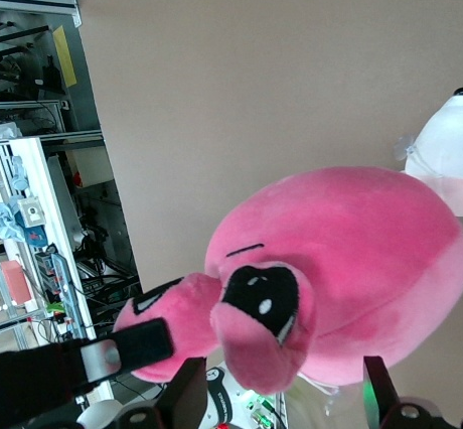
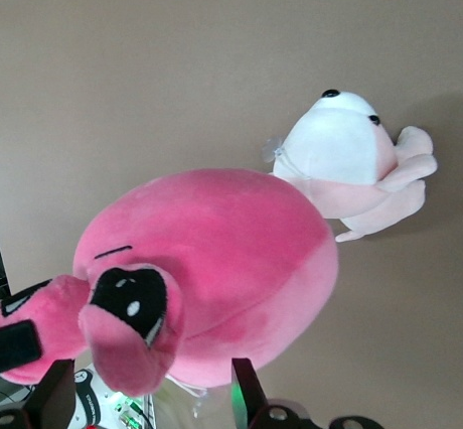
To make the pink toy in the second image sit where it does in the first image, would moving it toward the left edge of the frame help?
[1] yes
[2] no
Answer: 2
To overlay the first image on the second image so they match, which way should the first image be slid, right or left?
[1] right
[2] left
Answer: 2
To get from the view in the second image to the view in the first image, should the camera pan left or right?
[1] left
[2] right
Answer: 1
